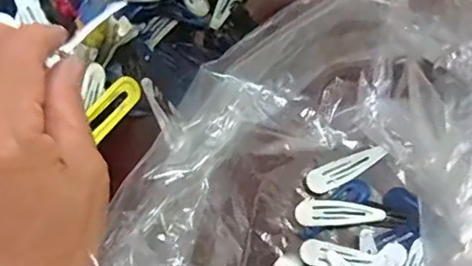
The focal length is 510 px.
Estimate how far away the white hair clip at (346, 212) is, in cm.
26.9
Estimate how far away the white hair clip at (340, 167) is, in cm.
27.4
